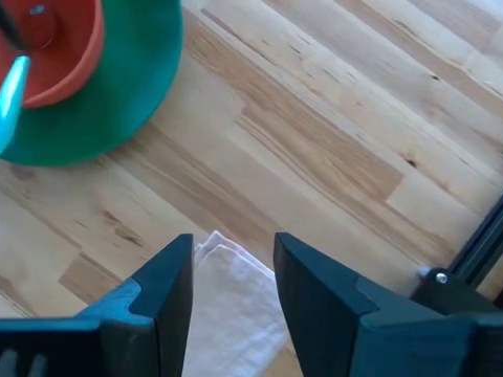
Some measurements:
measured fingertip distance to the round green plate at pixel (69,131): 29 centimeters.
